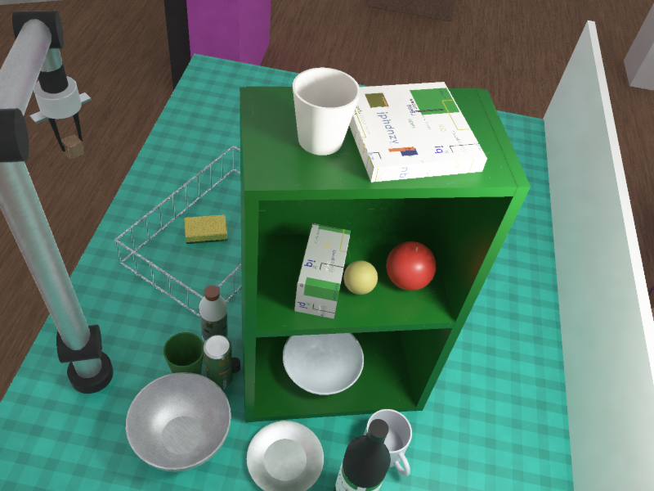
Estimate the camera's range to the cup at (320, 121). (in metres) Leave out the unit.
0.76
How much further from the camera does the point at (169, 149) appear to be than the cube at (73, 146)? (in metres) Leave out the unit.
0.43
How much distance separates the camera from the bowl at (178, 421)? (in metres) Leave out the unit.
1.24
Give the depth of the sponge at (205, 229) relative to the camera. (in metres) Leave out the unit.
1.53
Between the point at (566, 409) and the point at (372, 313), which is nearer the lens?
point at (372, 313)
Which would the camera see as farther away: the point at (71, 331) or the point at (321, 390)?
point at (321, 390)
